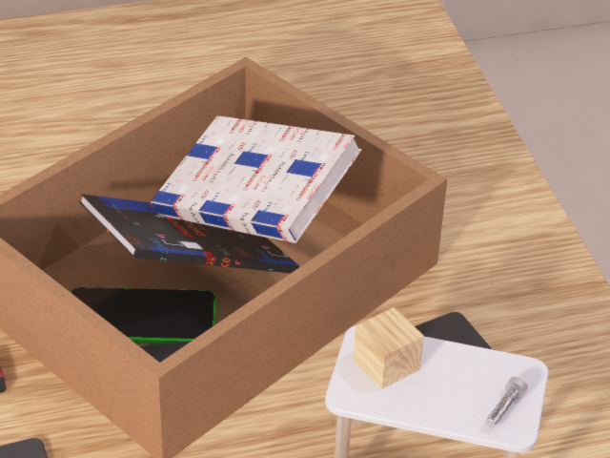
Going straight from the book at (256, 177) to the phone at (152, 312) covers 0.18 m.
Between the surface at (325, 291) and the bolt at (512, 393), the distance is 0.25 m.
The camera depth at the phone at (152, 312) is 1.59 m.
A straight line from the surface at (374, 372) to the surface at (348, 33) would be 0.73 m long.
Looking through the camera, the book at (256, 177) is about 1.55 m away.
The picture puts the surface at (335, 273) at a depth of 1.51 m.
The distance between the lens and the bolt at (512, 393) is 1.35 m.
